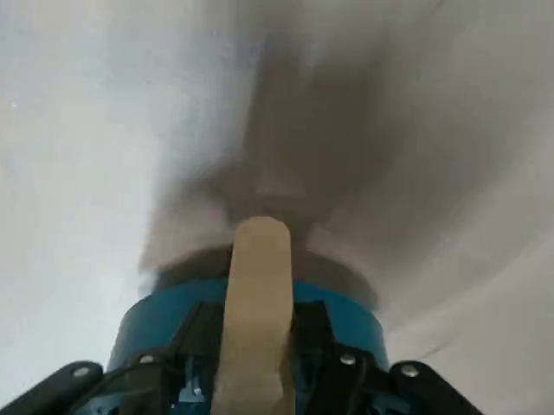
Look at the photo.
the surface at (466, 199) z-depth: 21.5 cm
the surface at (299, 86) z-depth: 16.3 cm
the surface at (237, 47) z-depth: 15.1 cm
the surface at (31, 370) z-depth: 40.9 cm
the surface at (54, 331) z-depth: 34.1 cm
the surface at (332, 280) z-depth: 27.8 cm
